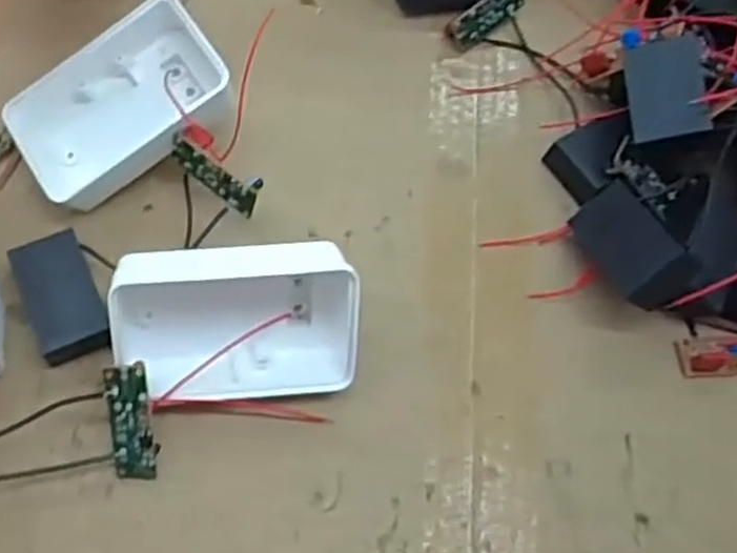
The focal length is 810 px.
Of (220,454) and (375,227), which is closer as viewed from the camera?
(220,454)

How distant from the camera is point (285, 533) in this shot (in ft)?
1.012

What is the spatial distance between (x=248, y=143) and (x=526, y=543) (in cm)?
20.3

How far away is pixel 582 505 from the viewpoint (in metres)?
0.337

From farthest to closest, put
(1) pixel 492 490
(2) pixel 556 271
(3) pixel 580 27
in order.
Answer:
(3) pixel 580 27 → (2) pixel 556 271 → (1) pixel 492 490

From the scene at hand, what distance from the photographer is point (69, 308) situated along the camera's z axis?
0.307m

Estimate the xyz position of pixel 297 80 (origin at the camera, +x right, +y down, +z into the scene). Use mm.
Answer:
(-35, -95, 389)

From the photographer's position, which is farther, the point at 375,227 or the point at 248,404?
the point at 375,227

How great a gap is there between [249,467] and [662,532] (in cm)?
15.9

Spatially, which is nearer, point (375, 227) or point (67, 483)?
point (67, 483)

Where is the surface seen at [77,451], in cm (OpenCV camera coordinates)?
(-11.2, 6.7, 30.2)

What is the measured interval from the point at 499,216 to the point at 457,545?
0.461ft

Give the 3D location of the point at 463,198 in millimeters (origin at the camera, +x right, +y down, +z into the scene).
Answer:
(41, -36, 376)

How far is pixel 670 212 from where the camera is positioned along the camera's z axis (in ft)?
1.239

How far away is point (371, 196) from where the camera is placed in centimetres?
37.0

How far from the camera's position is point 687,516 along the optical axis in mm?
344

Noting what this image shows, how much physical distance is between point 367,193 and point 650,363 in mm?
136

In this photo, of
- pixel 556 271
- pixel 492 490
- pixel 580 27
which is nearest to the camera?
pixel 492 490

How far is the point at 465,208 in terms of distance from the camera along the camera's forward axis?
37.4 cm

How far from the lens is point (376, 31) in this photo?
0.405 m

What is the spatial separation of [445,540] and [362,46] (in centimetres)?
22.9

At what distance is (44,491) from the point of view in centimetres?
29.5

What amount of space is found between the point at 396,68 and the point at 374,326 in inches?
5.21
